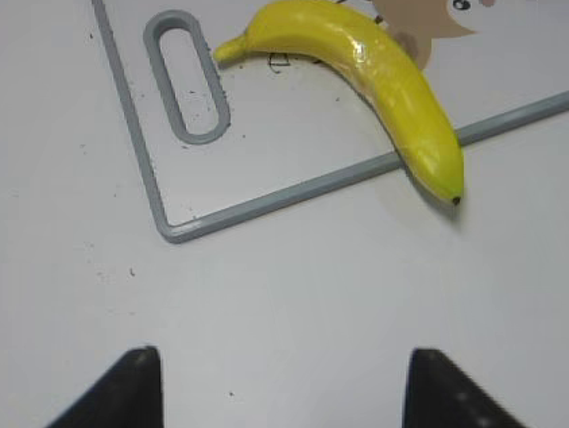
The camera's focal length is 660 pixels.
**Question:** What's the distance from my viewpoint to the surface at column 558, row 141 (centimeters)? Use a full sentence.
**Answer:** In camera coordinates, the surface at column 558, row 141 has a depth of 43.1 cm.

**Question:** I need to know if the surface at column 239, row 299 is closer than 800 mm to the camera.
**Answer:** Yes.

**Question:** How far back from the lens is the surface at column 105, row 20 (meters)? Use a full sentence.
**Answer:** From the lens, the surface at column 105, row 20 is about 0.478 m away.

